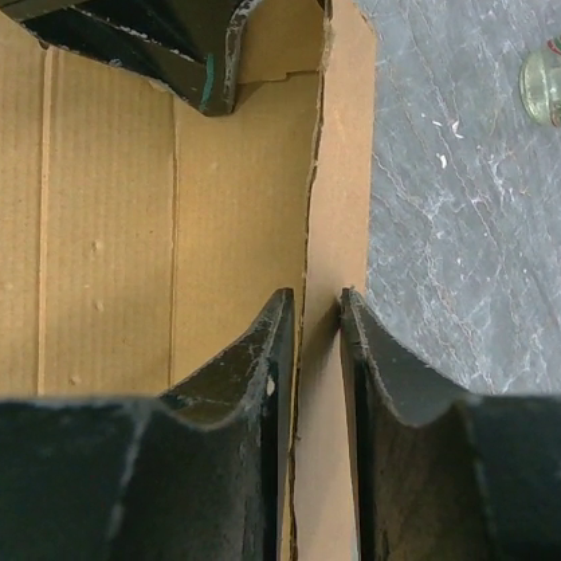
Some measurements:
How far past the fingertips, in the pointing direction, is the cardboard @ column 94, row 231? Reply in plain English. Projected onto the approach axis, the distance from the fingertips to the cardboard comes to 4.5 cm.
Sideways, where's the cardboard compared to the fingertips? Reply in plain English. Compared with the fingertips, the cardboard sits off to the side by 8.1 cm left.
